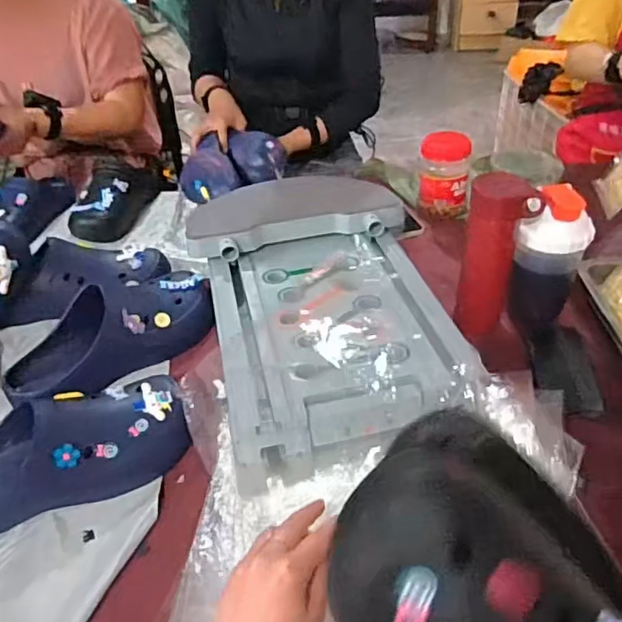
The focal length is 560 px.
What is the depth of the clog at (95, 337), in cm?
76.9
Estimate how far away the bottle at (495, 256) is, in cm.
73.8
